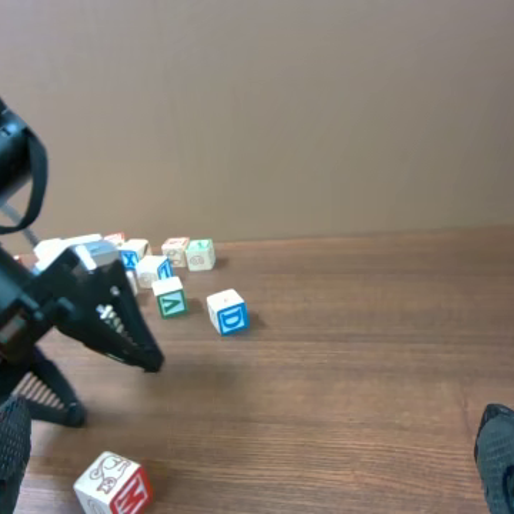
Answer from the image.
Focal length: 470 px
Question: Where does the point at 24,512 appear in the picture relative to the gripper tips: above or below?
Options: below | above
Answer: below

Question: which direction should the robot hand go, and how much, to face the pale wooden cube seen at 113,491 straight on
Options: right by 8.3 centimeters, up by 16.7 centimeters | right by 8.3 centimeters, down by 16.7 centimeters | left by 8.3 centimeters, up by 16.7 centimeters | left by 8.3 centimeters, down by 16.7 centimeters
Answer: left by 8.3 centimeters, down by 16.7 centimeters

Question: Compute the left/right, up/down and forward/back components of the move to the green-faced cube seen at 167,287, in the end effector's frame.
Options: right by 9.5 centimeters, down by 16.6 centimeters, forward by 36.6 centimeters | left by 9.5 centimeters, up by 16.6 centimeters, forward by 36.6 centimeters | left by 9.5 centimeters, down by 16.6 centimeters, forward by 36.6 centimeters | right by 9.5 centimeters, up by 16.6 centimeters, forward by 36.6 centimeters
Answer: left by 9.5 centimeters, down by 16.6 centimeters, forward by 36.6 centimeters

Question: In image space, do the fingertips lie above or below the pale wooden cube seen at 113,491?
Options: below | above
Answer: above

